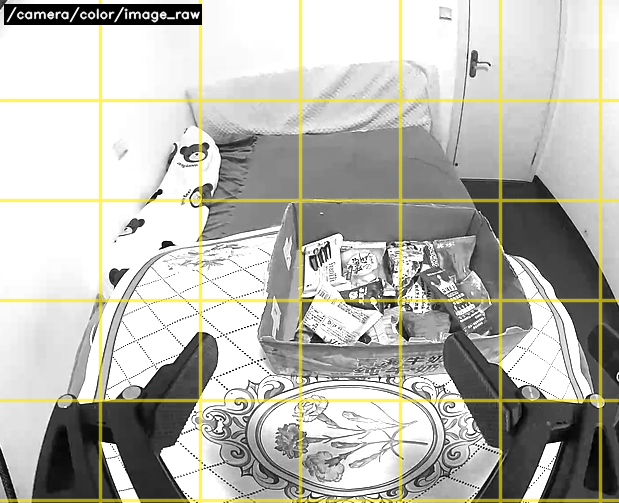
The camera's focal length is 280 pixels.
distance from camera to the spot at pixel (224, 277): 0.46 m
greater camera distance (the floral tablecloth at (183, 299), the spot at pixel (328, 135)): the spot at pixel (328, 135)
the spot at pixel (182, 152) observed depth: 1.31 m
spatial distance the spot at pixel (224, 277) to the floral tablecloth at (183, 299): 0.08 m
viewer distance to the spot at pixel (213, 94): 1.46 m
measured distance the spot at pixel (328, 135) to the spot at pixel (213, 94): 0.78 m
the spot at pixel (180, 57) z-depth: 1.28 m
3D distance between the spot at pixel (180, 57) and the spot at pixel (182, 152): 0.70 m
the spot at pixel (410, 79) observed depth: 1.31 m
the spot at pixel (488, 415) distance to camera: 0.06 m
